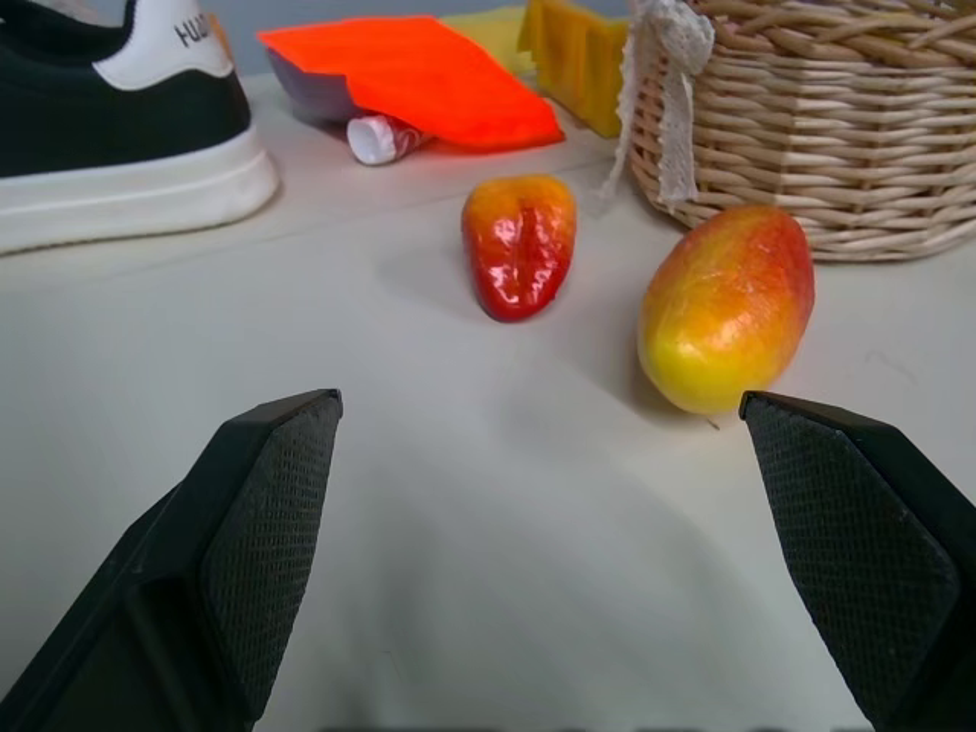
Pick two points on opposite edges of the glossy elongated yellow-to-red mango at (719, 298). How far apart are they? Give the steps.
Actual span ≈ 5.5 cm
Edges: (672, 251), (787, 365)
Apparent span = √((787 - 672)² + (365 - 251)²) = 162 px
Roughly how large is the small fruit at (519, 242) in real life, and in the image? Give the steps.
Actual span ≈ 6.6 cm
Edges: (519, 177), (519, 319)
Apparent span = 319 - 177 = 142 px
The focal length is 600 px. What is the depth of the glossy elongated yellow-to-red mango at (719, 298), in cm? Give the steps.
Depth = focal length × actual span / apparent span = 600 × 5.5 / 162 = 20.4 cm
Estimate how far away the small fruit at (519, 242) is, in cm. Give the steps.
Depth = focal length × actual span / apparent span = 600 × 6.6 / 142 = 27.9 cm
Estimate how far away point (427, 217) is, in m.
0.349
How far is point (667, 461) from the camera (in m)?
0.197
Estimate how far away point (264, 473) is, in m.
0.073
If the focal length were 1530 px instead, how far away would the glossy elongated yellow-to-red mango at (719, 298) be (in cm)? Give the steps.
Depth = focal length × actual span / apparent span = 1530 × 5.5 / 162 = 51.9 cm
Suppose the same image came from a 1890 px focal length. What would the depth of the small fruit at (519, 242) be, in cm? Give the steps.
Depth = focal length × actual span / apparent span = 1890 × 6.6 / 142 = 87.8 cm
